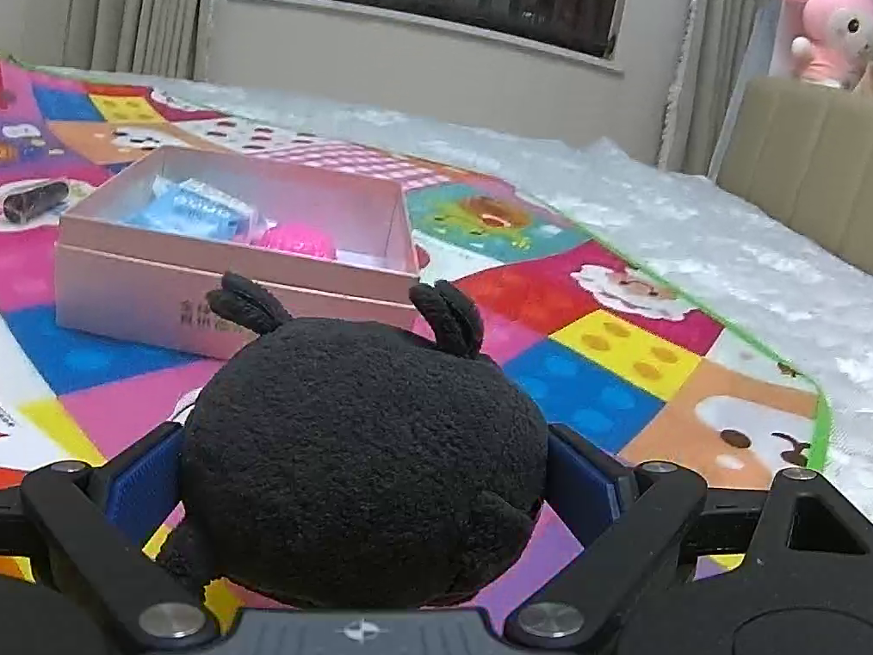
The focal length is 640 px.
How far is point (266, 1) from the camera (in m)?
2.103
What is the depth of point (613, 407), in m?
0.351
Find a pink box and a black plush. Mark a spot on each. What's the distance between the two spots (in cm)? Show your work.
Pink box: pixel (125, 282), depth: about 31.9 cm
Black plush: pixel (359, 465), depth: about 10.4 cm
Offset across the image: about 12.6 cm
Depth offset = 31.9 - 10.4 = 21.5 cm
Straight-line distance = sqrt(offset across the image^2 + depth offset^2) = sqrt(12.6^2 + 21.5^2) = 24.9 cm
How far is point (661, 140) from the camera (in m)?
2.277
